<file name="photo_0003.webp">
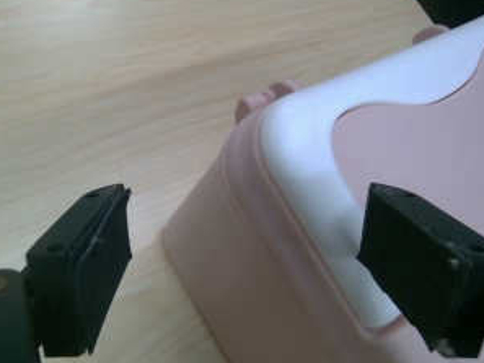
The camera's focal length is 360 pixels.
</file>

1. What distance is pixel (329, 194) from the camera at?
It's roughly 0.118 m from the lens.
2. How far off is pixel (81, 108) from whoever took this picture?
Somewhere near 0.251 m.
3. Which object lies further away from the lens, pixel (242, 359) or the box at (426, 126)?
It's pixel (242, 359).
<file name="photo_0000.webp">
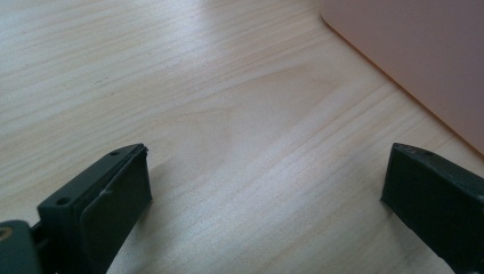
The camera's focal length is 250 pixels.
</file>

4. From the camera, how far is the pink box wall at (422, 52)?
Somewhere near 0.102 m.
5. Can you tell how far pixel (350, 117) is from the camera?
Maybe 0.115 m.
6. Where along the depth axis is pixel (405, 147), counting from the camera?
The camera is 0.080 m from pixel (405, 147).
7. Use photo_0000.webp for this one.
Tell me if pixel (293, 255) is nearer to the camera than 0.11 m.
yes
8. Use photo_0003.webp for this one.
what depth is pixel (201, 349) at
The camera is 0.227 m from pixel (201, 349).
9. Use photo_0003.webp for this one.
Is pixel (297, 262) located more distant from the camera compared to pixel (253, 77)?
no
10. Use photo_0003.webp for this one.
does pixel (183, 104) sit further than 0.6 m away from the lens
no
